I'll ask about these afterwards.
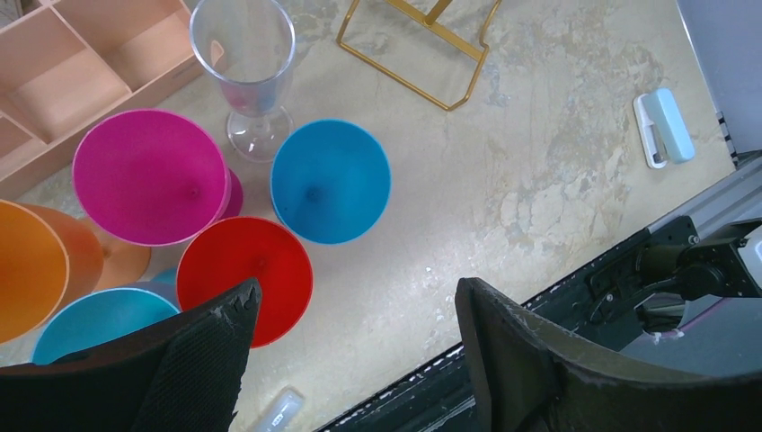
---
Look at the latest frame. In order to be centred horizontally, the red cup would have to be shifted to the right.
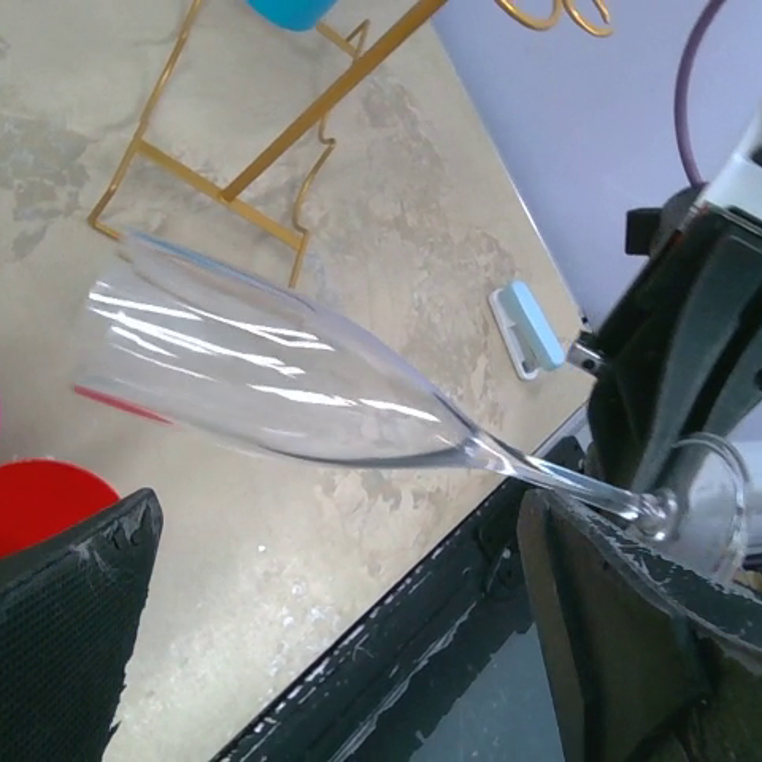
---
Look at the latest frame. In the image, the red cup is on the left.
